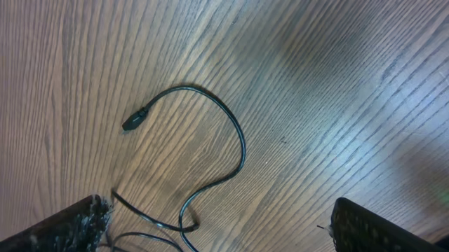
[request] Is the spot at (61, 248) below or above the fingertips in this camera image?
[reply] Below
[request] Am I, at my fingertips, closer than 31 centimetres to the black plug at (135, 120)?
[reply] Yes
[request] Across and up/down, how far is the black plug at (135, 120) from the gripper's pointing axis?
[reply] Left 10.5 centimetres / down 3.5 centimetres
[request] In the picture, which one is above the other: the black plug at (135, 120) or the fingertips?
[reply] The black plug at (135, 120)
